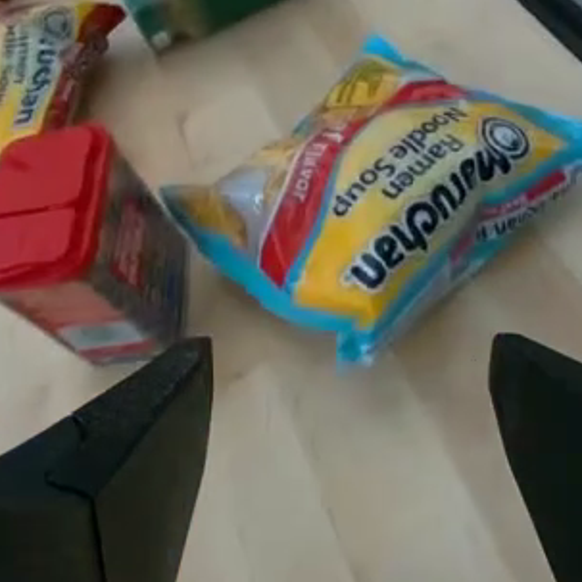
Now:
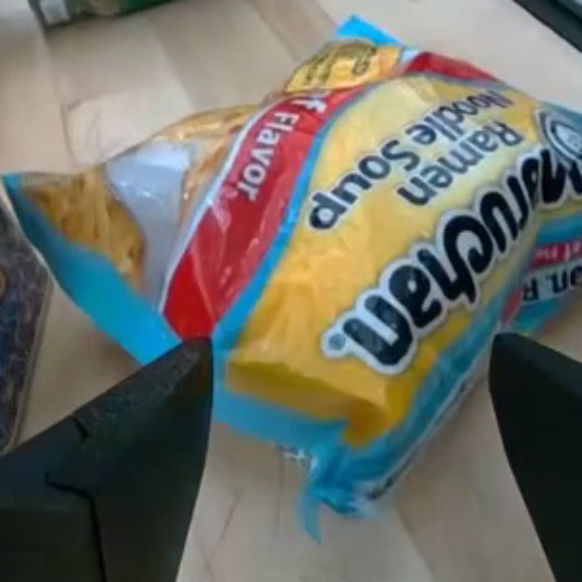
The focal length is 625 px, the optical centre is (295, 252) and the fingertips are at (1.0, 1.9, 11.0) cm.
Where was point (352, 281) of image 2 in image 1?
[354, 245]
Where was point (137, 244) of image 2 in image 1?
[242, 229]
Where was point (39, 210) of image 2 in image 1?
[185, 211]
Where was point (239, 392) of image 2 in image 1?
[300, 306]
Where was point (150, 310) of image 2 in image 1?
[253, 265]
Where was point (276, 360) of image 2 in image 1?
[317, 289]
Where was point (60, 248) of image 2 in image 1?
[199, 233]
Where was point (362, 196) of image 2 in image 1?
[360, 196]
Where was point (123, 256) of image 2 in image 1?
[235, 236]
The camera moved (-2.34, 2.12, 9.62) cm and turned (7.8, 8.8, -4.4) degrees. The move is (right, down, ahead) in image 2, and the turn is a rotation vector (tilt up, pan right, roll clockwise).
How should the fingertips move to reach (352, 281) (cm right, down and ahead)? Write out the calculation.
In image 1: (354, 245)
Lens distortion: small
With the camera's turn undone = (354, 245) rotated by (-7.8, -8.8, 4.4) degrees = (255, 331)
Parallax in x = 255 - 352 = -97 px
Pixels from centre = 255 - 295 = -40 px
Depth = (focal length · move right - pixels from centre · move ahead) / parallax = (625 · (-2.34) - (-40) · 9.62) / (-97) = (-1462.5 - (-384.8)) / (-97) = -1077.7 / (-97) = 11.1 cm
Right of the camera = (x - centre x) · depth / focal length = (352 - 295) · 11.1 / 625 = 1.0 cm
Down from the camera = (y - centre y) · depth / focal length = (281 - 252) · 11.1 / 625 = 0.5 cm
Offset = (right, down, depth) - fingertips = (1.0, 0.5, 11.1) - (1.0, 1.9, 11.0) = (0.0, -1.4, 0.1) cm
Between the fingers? maybe
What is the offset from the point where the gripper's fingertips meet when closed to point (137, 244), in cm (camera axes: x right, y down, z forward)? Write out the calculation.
In image 1: (242, 229)
Lens distortion: small
With the camera's turn undone = (242, 229) rotated by (-7.8, -8.8, 4.4) degrees = (141, 307)
Parallax in y = 307 - 244 = 63 px
Pixels from centre = 307 - 252 = 55 px
Depth = (focal length · move down - pixels from centre · move ahead) / parallax = (625 · 2.12 - 55 · 9.62) / 63 = (1325 - 529.1) / 63 = 795.9 / 63 = 12.6 cm
Right of the camera = (x - centre x) · depth / focal length = (137 - 295) · 12.6 / 625 = -3.2 cm
Down from the camera = (y - centre y) · depth / focal length = (244 - 252) · 12.6 / 625 = -0.2 cm
Offset = (right, down, depth) - fingertips = (-3.2, -0.2, 12.6) - (1.0, 1.9, 11.0) = (-4.2, -2.1, 1.6) cm
Between the fingers? no
